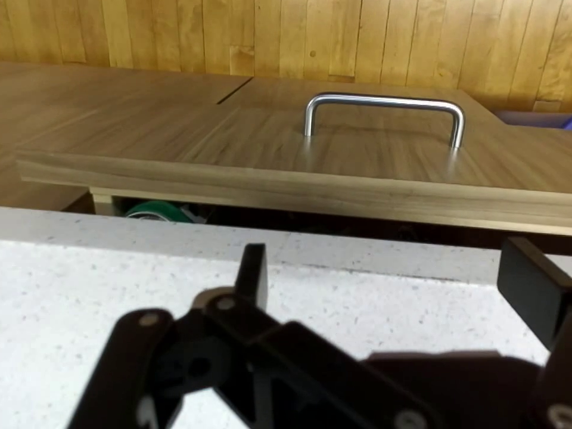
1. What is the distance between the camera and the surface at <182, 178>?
About 9.8 inches
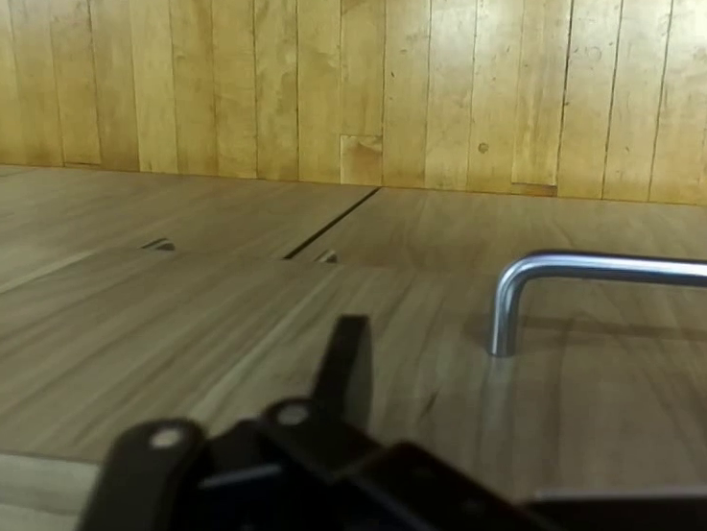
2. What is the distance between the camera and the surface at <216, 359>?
About 7.5 inches
